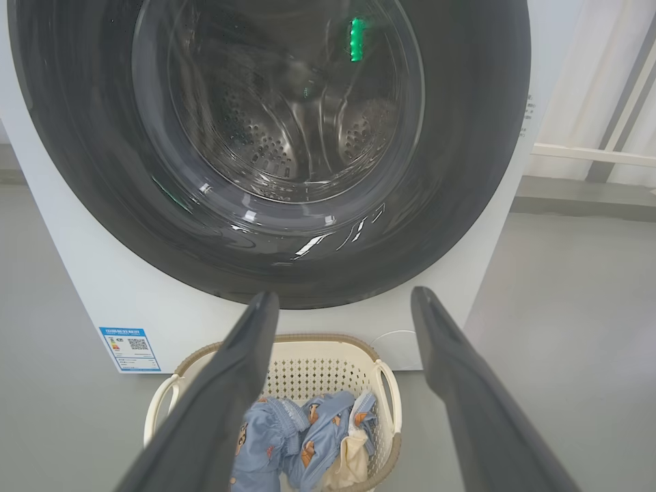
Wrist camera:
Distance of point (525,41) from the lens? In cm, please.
Approximately 27.1 cm
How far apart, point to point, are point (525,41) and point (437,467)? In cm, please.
Approximately 55.4 cm
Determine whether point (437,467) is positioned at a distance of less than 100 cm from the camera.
Yes
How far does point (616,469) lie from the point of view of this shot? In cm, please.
Approximately 48.6 cm
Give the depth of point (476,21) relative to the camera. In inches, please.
Approximately 10.6 in
